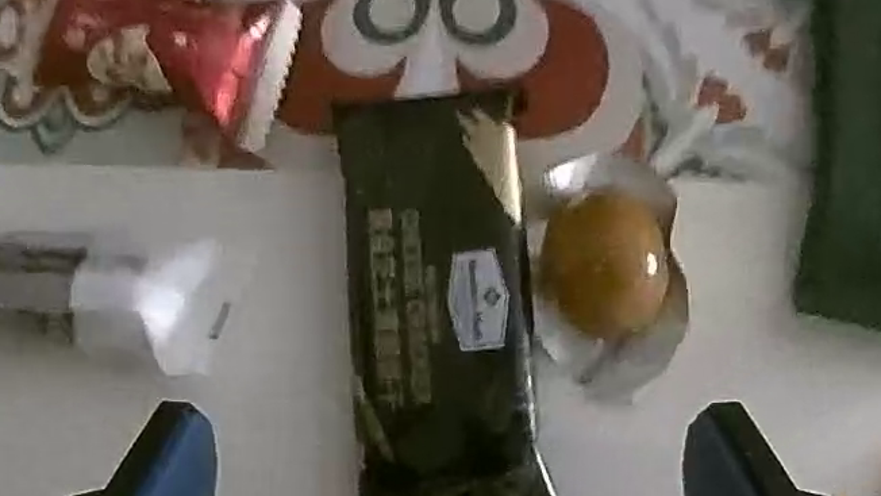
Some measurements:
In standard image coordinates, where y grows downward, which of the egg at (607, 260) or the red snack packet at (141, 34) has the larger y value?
The egg.
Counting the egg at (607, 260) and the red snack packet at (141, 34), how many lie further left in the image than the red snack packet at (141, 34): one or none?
None.
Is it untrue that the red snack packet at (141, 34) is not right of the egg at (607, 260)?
No.
